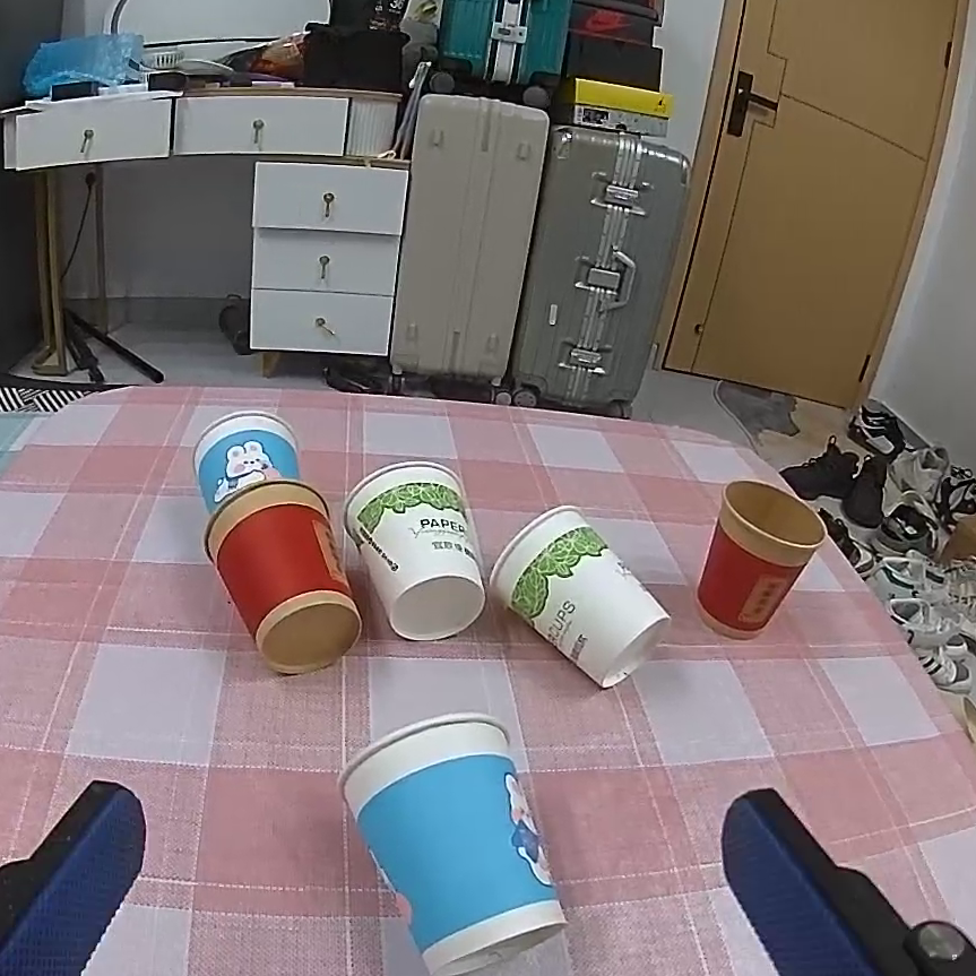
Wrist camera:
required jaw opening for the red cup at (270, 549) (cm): 6
